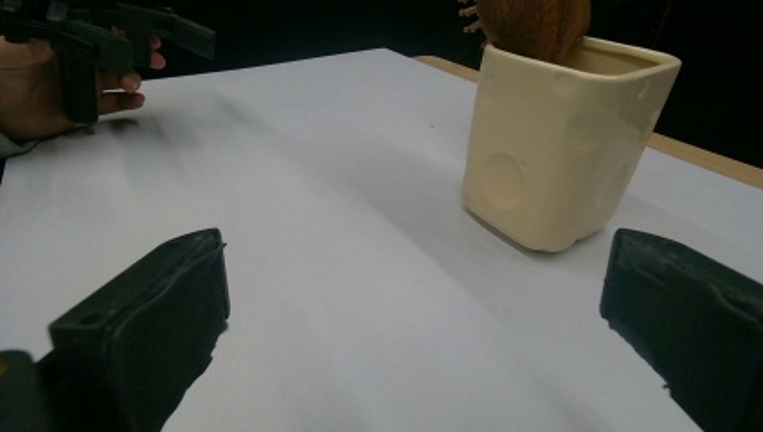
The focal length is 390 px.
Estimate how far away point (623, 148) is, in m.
0.21
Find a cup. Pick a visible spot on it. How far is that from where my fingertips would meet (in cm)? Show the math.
Where the fingertips would meet: at (411, 238), depth ~ 11.2 cm
Cup: at (562, 146), depth ~ 19.4 cm
Forward = object depth - fingertip depth = 19.4 - 11.2 = 8.2 cm
Right of the fingertips ~ 8.1 cm
Down from the fingertips ~ -4.1 cm
Distance = sqrt(forward**2 + right**2 + down**2) = sqrt(8.2**2 + 8.1**2 + (-4.1)**2) = 12.2 cm
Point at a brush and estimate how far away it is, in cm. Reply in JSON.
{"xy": [529, 27], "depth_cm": 21.0}
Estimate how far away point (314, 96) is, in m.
0.47
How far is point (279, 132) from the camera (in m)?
0.38
